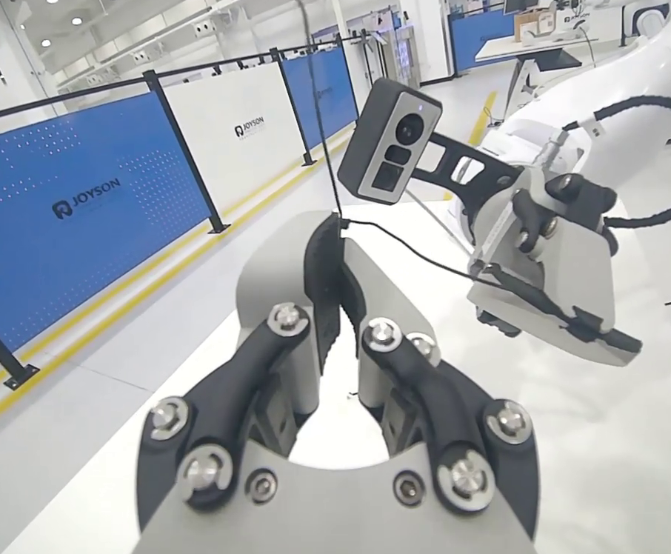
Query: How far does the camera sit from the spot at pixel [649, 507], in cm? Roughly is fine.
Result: It's about 26 centimeters away.
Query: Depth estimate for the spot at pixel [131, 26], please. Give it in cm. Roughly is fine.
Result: The camera is 478 centimeters from the spot at pixel [131, 26].
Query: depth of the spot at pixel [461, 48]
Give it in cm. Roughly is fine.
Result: It's roughly 527 centimeters from the lens.
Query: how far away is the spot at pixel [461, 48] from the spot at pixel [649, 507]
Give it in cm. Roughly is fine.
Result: 656 centimeters or so.
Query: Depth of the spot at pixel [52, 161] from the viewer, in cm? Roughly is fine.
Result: Its depth is about 170 centimeters.
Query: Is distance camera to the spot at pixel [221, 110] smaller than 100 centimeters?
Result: No
